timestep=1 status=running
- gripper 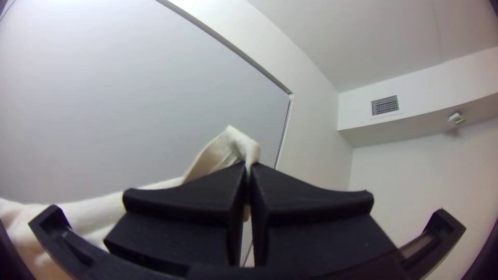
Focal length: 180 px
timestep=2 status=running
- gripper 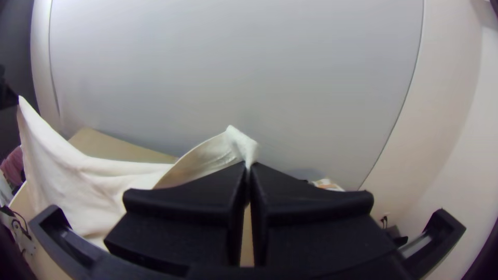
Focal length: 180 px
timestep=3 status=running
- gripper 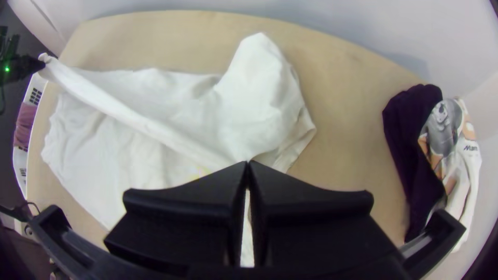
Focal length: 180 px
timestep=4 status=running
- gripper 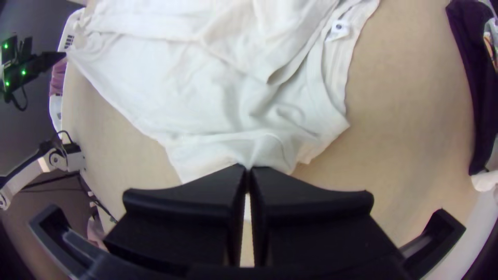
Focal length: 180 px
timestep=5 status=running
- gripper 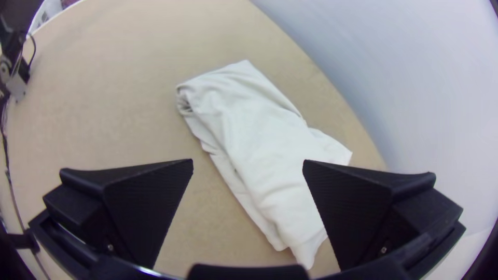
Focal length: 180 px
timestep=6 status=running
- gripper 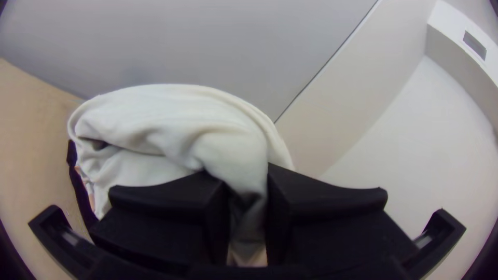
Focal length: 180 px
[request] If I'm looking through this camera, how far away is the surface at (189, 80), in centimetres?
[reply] 39.4 centimeters
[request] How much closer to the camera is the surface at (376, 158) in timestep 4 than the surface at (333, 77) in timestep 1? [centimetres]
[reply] 117.5 centimeters
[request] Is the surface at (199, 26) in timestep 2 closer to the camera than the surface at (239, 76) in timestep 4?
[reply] No
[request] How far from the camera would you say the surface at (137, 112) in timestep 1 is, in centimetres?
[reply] 52.2 centimeters
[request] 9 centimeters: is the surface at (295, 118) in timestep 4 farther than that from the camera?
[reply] Yes
